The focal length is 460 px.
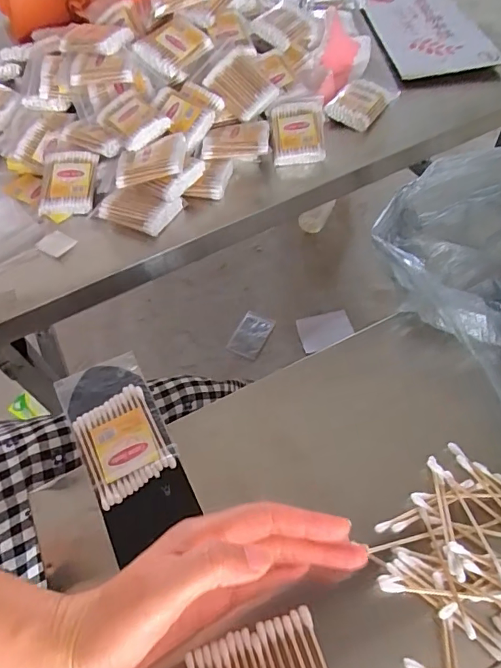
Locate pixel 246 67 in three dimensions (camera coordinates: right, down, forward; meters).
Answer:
(-0.004, -0.312, 0.540)

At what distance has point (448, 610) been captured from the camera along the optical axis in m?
0.256

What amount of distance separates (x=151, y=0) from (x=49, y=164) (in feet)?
0.770

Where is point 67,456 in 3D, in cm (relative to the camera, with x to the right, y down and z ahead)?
(-14.0, 9.4, 35.3)

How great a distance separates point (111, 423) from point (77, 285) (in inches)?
6.72

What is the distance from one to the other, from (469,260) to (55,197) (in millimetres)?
413

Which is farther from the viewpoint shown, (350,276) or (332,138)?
(350,276)

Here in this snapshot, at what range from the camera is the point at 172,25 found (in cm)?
53.1

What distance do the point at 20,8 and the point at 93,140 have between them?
38.0cm

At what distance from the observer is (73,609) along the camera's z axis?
220 mm

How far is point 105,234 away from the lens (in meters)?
0.491

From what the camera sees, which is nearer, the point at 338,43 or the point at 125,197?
the point at 125,197

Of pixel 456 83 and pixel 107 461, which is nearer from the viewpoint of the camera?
pixel 107 461

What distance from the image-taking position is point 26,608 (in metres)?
0.218

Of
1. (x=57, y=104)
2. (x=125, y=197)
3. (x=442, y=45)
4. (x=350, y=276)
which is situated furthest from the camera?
(x=350, y=276)

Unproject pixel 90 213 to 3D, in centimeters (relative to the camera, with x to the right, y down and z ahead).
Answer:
(-17.1, -12.9, 49.5)

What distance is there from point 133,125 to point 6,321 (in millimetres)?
241

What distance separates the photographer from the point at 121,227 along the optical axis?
486 mm

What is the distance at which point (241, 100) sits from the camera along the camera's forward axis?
1.781ft

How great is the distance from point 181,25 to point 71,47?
0.130 m

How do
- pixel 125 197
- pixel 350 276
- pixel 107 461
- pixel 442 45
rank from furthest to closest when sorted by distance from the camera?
pixel 350 276 > pixel 442 45 > pixel 125 197 > pixel 107 461

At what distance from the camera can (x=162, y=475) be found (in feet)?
1.047

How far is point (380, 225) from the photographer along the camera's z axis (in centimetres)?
41.9
